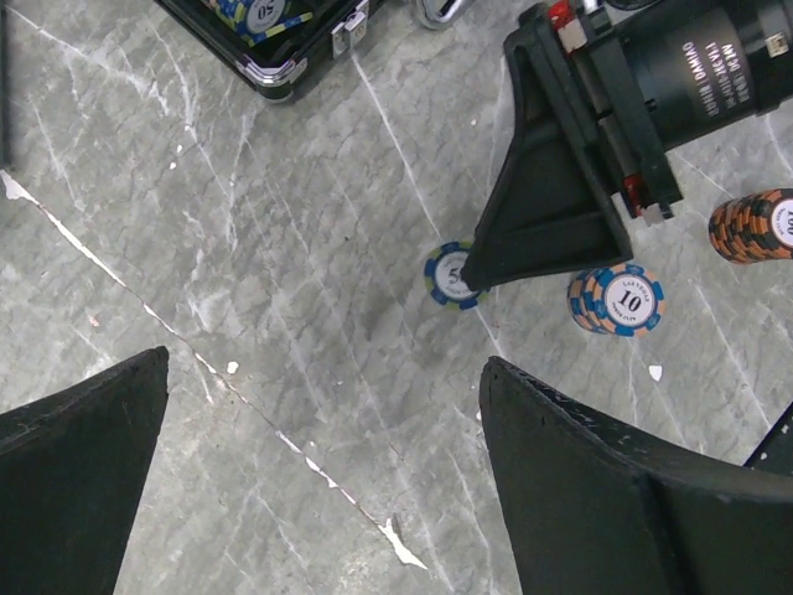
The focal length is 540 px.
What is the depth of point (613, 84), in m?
0.190
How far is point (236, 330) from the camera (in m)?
0.302
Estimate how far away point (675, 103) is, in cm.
19.6
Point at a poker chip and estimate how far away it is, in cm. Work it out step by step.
Pixel: (771, 226)
Opposite edges: (765, 192), (771, 259)
Apparent span = sqrt((771 - 765)^2 + (259 - 192)^2) = 67 px
Physical span: about 3.7 cm
Distance = focal length * physical span / apparent span = 540 * 3.7 / 67 = 29.8 cm
